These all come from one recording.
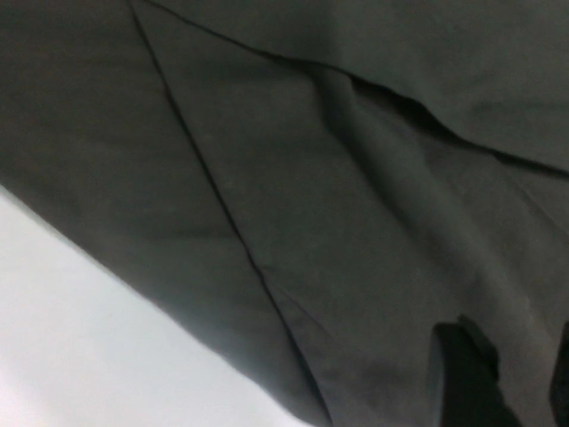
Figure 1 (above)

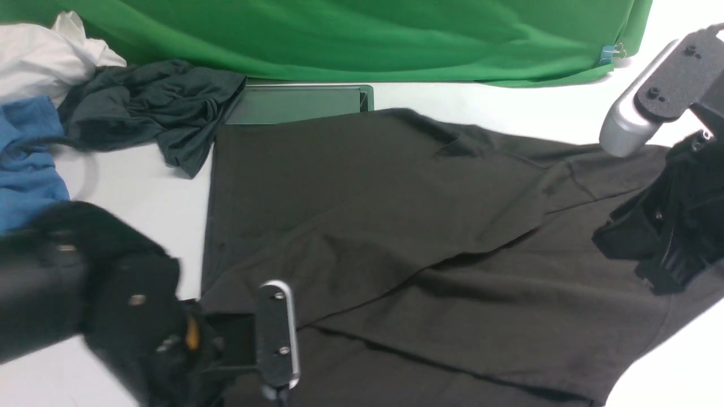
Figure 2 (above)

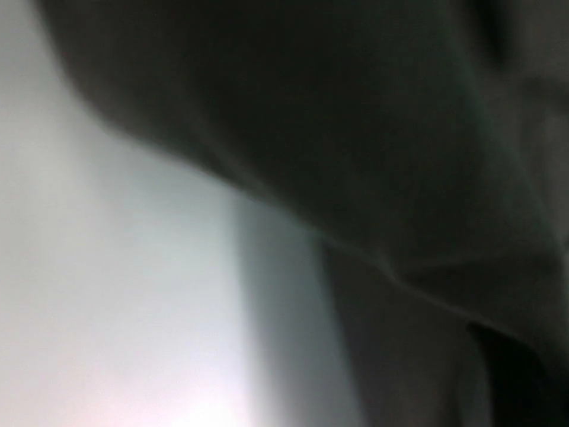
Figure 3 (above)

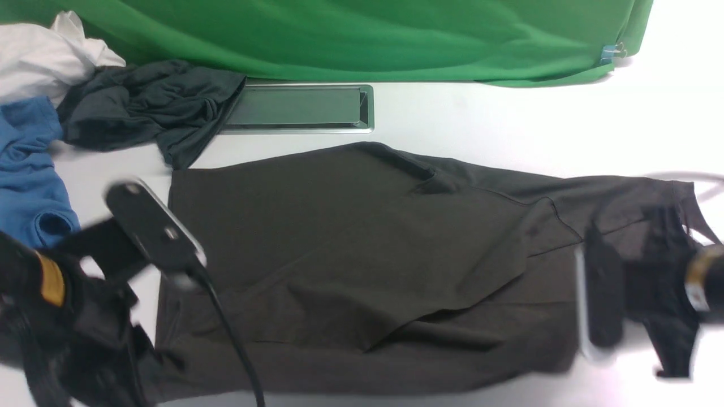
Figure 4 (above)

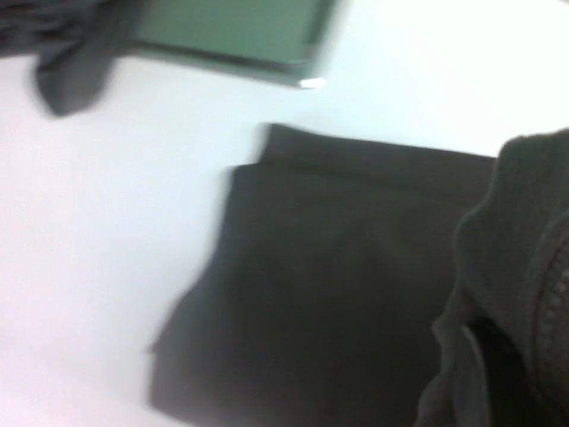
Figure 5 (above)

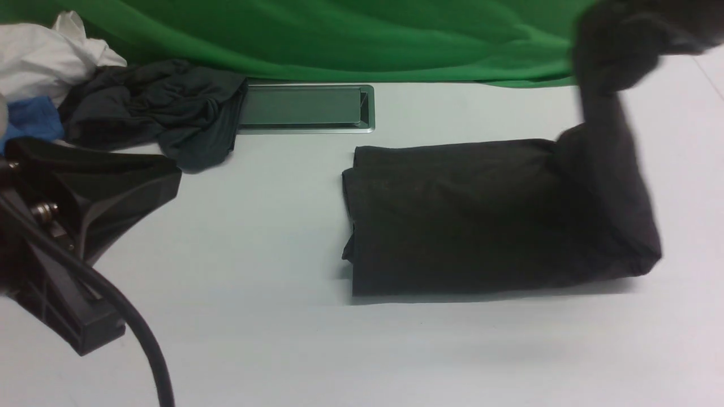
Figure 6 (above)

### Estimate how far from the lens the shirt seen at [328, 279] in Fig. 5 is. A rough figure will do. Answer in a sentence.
Seen from the camera, the shirt seen at [328, 279] in Fig. 5 lies at a depth of 40 cm.

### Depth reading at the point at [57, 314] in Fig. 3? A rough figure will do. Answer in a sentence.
The distance from the camera to the point at [57, 314] in Fig. 3 is 15 cm.

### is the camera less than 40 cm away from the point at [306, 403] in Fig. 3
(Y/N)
Y

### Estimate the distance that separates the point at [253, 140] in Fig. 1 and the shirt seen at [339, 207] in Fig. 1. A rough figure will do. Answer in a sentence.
The actual distance between the point at [253, 140] in Fig. 1 and the shirt seen at [339, 207] in Fig. 1 is close to 7 cm.

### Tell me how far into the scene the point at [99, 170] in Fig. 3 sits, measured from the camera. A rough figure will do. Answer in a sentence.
Relative to the camera, the point at [99, 170] in Fig. 3 sits at a depth of 14 cm.

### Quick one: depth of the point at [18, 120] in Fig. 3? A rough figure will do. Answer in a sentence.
The camera sees the point at [18, 120] in Fig. 3 at a depth of 13 cm.

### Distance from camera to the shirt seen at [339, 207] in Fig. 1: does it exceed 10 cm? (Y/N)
Y

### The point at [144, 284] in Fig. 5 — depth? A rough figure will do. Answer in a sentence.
The point at [144, 284] in Fig. 5 lies at roughly 45 cm from the camera.

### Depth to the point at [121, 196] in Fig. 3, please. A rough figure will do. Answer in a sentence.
The point at [121, 196] in Fig. 3 lies at roughly 15 cm from the camera.

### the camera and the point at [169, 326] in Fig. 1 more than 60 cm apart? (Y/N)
N

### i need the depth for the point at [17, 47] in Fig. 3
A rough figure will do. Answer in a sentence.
The point at [17, 47] in Fig. 3 lies at roughly 13 cm from the camera.

